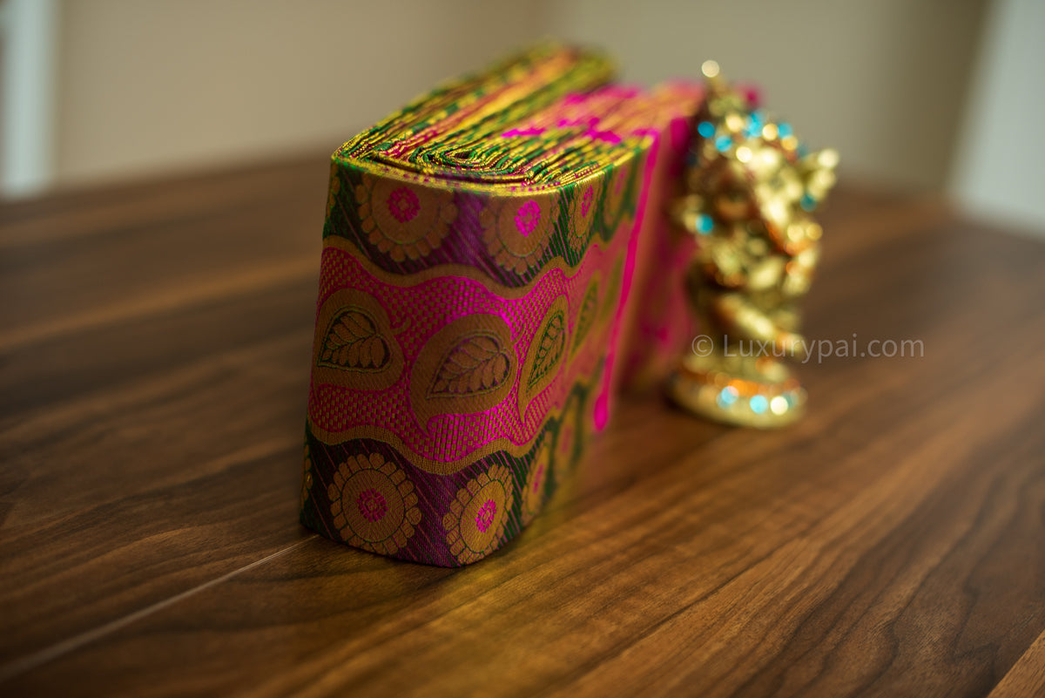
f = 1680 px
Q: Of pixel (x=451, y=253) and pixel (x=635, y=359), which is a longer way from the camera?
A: pixel (x=635, y=359)
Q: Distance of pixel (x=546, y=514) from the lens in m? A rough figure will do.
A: 0.60 m
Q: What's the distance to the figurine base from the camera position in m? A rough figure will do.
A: 0.71 m
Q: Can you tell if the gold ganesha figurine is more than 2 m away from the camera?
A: no
